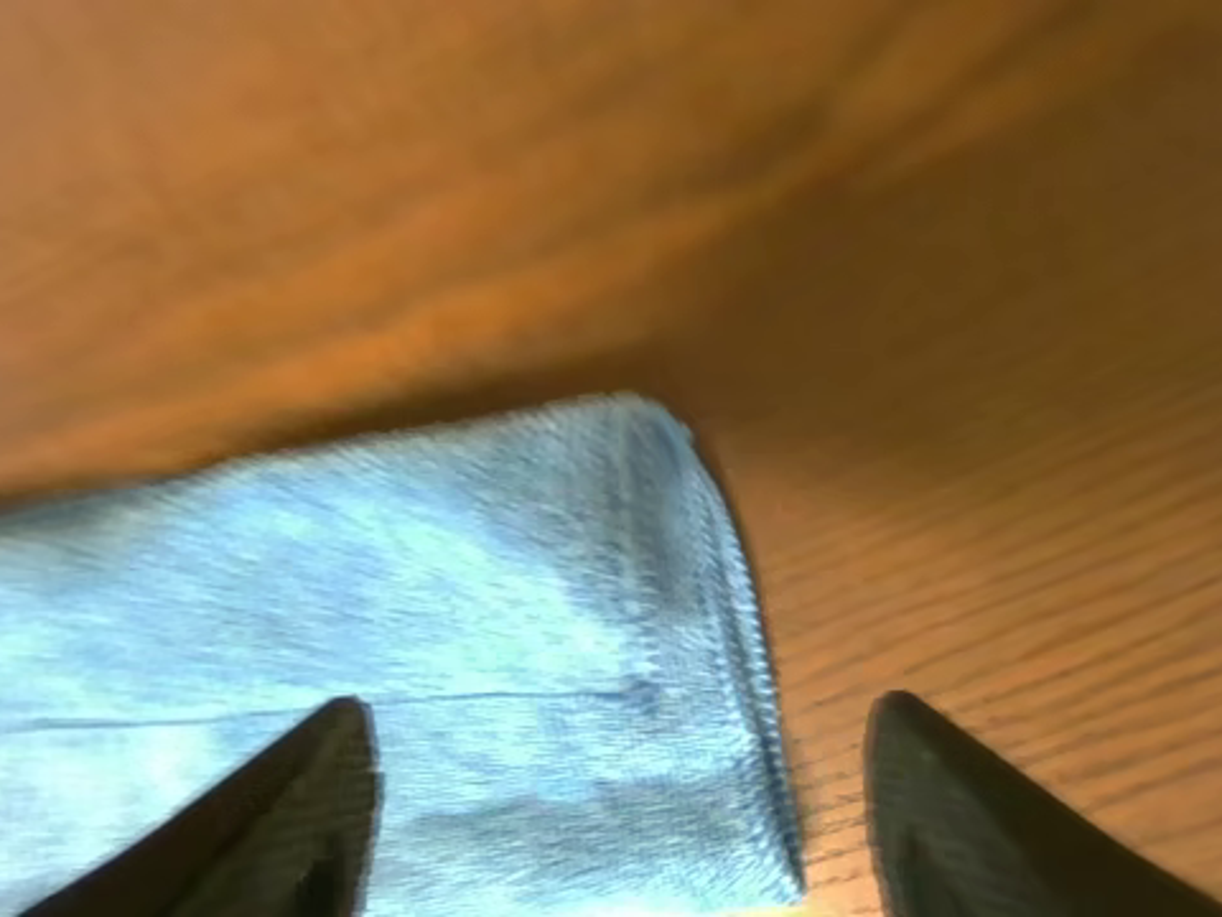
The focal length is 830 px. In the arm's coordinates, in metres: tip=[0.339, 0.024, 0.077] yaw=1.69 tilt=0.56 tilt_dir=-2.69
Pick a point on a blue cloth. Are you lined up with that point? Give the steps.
Blue cloth: at (479, 574)
Where the gripper would land: (696, 654)
Error right in the image ~ -0.046 m
Error up in the image ~ 0.018 m
Image right, in the arm's axes = (cos(yaw), sin(yaw)) = (cos(1.69), sin(1.69)) = (-0.119, 0.993)
Image up, in the arm's axes = (-sin(yaw), cos(yaw)) = (-0.993, -0.119)
Move = error right * image right + error up * image up = -0.046 * (-0.119, 0.993) + 0.018 * (-0.993, -0.119) = (-0.012, -0.048) m
Target = tip + move = (0.339, 0.024) + (-0.012, -0.048) = (0.327, -0.024) m
Length of the move = sqrt((-0.012)**2 + (-0.048)**2) = 0.049 m
Lined up (within 0.02 m)? 0.049 >= 0.02, so no
